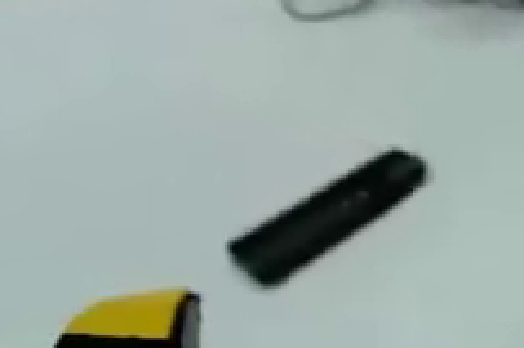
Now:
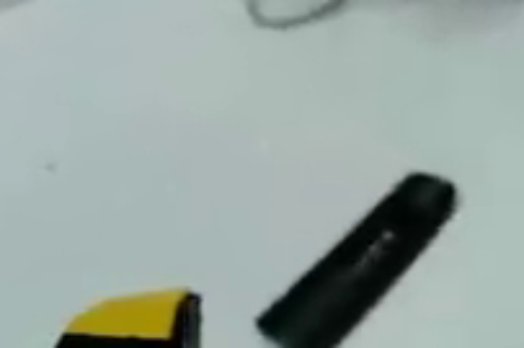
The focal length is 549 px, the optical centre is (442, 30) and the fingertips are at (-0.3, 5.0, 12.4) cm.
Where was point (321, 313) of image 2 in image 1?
[287, 246]
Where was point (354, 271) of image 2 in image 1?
[324, 218]
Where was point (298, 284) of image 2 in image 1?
[272, 222]
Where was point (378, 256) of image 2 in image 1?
[349, 209]
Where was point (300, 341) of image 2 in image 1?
[264, 267]
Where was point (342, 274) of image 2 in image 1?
[312, 219]
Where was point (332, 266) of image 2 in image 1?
[306, 211]
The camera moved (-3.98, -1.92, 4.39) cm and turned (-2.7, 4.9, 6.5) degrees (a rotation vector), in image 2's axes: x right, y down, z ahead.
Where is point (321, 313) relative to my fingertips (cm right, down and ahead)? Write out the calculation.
Match in image 1: (287, 246)
Lens distortion: too large to triangulate
Depth: about 24.3 cm
Right of the camera: about -6.1 cm
Down from the camera: about 14.1 cm
From the fingertips = (right, down, depth) - fingertips = (-6.1, 14.1, 24.3) - (-0.3, 5.0, 12.4) = (-5.8, 9.1, 11.9) cm
Between the fingers? no
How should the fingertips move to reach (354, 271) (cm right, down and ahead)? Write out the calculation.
Match in image 1: (324, 218)
Lens distortion: too large to triangulate
Depth: about 27.1 cm
Right of the camera: about -4.7 cm
Down from the camera: about 12.9 cm
From the fingertips = (right, down, depth) - fingertips = (-4.7, 12.9, 27.1) - (-0.3, 5.0, 12.4) = (-4.4, 7.9, 14.7) cm
Between the fingers? no
